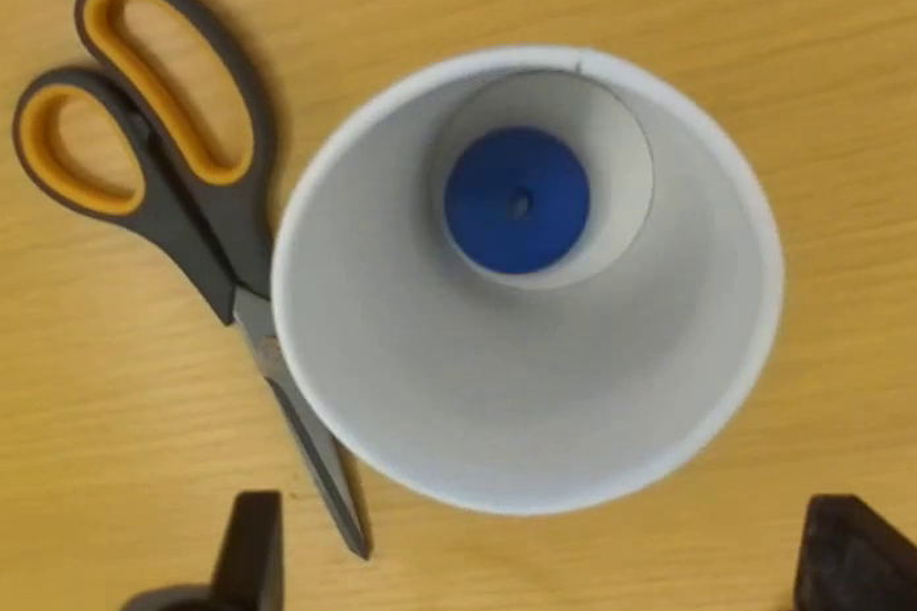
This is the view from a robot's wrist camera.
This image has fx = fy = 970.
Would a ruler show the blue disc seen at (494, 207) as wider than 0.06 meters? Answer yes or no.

no

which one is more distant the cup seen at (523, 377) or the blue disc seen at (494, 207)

The blue disc lies farther out.

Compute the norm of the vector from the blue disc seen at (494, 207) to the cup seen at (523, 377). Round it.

It comes to 0.07 meters.

